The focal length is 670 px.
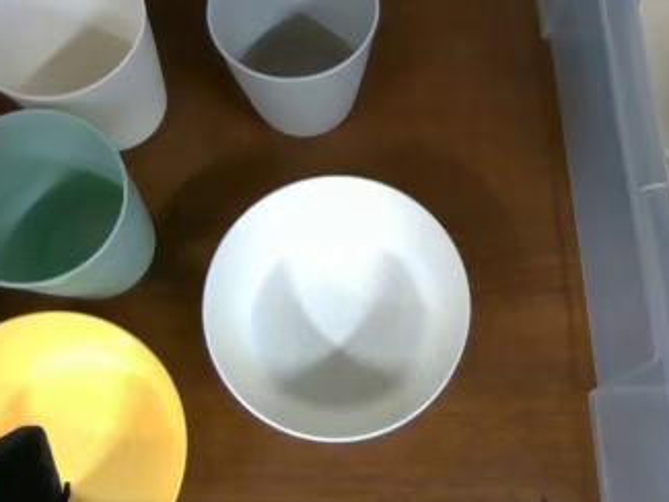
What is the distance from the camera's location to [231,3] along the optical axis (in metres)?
0.319

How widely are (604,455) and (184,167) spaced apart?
0.261 meters

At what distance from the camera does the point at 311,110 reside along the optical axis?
0.333 meters

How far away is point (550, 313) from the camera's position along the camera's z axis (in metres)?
0.344

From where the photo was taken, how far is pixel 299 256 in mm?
351

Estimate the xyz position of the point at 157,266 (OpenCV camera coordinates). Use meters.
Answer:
(-0.091, 0.008, 0.356)

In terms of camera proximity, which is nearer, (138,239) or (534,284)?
(138,239)

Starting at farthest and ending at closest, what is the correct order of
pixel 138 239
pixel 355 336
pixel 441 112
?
pixel 441 112
pixel 355 336
pixel 138 239

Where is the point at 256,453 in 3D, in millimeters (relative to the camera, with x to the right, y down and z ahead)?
(-37, 98, 331)

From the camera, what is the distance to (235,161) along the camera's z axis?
37.1cm

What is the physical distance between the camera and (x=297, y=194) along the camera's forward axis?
319 millimetres

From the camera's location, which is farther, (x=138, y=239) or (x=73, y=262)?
(x=73, y=262)

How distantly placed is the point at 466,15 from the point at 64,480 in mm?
329

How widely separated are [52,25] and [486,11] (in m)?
0.241

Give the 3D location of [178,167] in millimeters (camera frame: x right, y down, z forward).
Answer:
(-85, -46, 370)

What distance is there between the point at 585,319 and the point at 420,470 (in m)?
0.115

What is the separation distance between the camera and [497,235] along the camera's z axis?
35.6cm

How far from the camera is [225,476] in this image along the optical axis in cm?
32.8

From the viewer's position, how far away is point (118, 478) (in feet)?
1.067

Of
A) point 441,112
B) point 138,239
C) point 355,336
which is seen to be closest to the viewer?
point 138,239

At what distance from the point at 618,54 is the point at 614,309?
0.116 m
